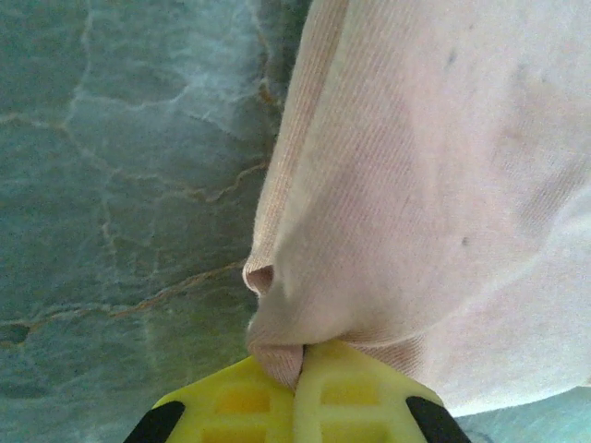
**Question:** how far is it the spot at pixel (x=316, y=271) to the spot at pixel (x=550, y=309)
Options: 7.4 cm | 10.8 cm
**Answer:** 10.8 cm

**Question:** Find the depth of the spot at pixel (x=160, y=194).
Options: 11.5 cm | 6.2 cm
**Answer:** 6.2 cm

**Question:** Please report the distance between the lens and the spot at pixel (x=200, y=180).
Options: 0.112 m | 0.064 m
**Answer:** 0.064 m

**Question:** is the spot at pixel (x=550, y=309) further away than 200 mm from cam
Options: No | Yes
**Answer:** No

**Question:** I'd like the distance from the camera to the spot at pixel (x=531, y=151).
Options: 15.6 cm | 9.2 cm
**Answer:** 9.2 cm

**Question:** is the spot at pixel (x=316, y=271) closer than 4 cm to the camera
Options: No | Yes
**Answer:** No

